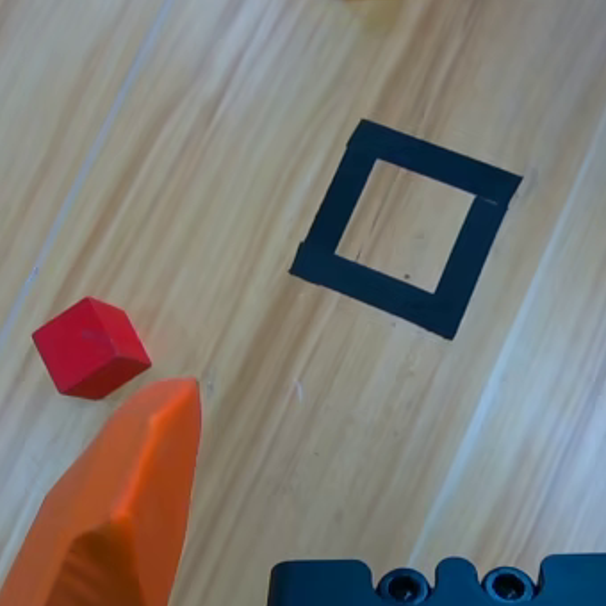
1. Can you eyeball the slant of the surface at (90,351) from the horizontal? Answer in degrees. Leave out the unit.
4
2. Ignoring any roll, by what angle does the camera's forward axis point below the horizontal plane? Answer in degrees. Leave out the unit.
70
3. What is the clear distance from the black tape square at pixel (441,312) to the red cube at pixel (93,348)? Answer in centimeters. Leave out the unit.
9.3
